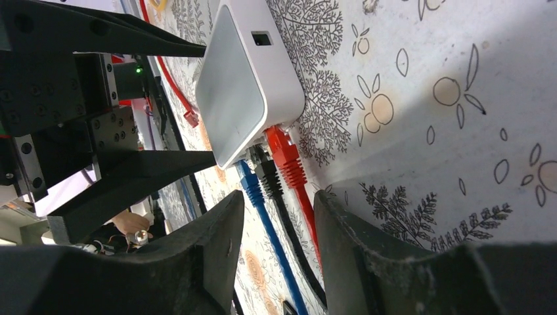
point (66, 131) depth from viewpoint: 0.180 m
point (108, 300) depth estimate: 0.039 m
viewer distance to point (93, 208): 0.166 m
range to point (163, 201): 0.823 m
est. distance point (66, 131) to point (405, 224): 0.203 m
